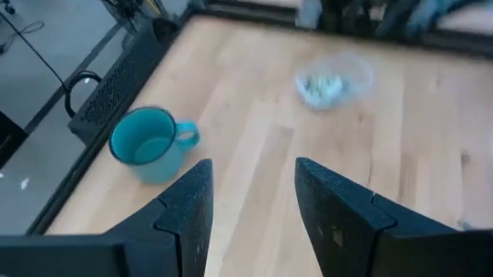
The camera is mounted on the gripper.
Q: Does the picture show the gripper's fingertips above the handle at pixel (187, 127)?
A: no
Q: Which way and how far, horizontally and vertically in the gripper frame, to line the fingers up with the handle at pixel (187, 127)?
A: 3.0in to the left, 5.3in down
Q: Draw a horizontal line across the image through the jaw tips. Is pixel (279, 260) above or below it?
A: below
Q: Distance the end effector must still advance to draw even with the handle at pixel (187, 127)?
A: 14.6in
